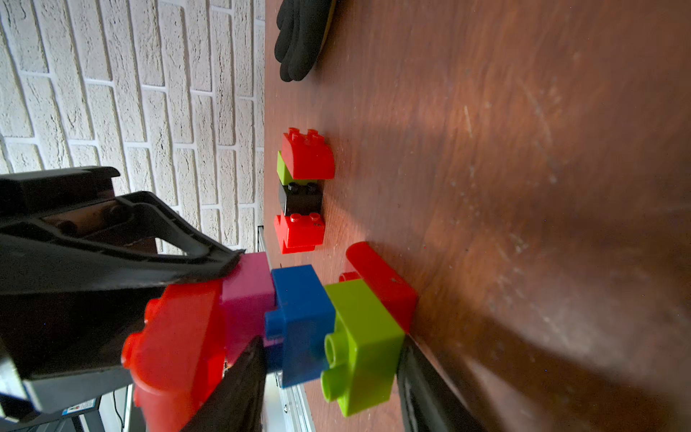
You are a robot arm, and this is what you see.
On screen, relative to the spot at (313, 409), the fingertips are higher.
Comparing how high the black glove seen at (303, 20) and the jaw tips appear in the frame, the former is higher.
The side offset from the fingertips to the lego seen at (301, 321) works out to 1.2cm left.
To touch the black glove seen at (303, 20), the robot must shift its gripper 2.1cm left, 12.2cm up and 13.3cm forward.
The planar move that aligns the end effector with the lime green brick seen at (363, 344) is 0.9cm right and 1.7cm up.
